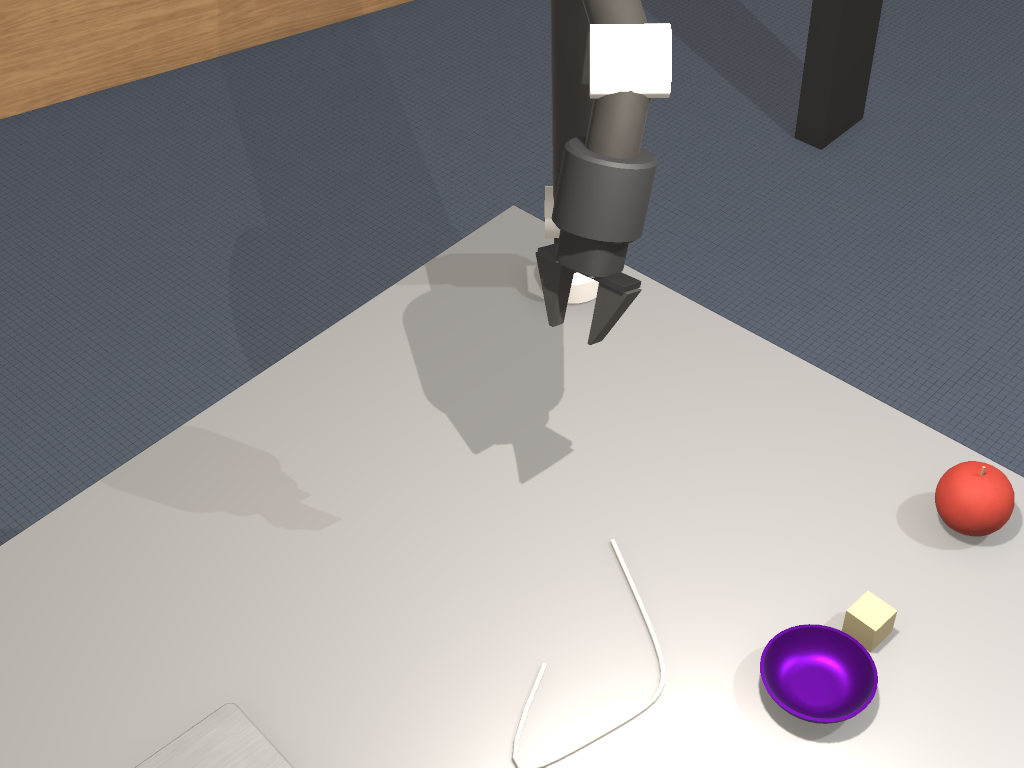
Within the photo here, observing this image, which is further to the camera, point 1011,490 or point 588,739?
point 1011,490

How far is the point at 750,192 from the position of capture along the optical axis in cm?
291.0

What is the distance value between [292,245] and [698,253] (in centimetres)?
81.5

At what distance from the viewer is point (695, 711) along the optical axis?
3.815ft

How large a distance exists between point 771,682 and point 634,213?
409mm

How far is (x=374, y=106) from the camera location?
3.188 m

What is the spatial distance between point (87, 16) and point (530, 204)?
1.120 meters

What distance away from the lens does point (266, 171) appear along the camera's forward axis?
3013mm

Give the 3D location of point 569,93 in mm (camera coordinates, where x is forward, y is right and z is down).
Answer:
(1311, 54, -272)

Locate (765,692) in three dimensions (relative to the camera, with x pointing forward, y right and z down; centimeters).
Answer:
(117.4, 21.3, 25.9)

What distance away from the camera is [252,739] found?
1.141 metres

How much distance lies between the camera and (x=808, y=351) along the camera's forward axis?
2.552m

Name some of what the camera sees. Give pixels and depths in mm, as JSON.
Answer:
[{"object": "block", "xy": [869, 620], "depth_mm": 1187}]

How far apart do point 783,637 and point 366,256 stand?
174.9 centimetres

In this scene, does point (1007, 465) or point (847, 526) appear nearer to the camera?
point (847, 526)

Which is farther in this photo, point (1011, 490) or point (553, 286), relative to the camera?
point (1011, 490)

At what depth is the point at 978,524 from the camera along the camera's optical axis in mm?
1254

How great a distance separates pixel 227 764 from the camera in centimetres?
112.5
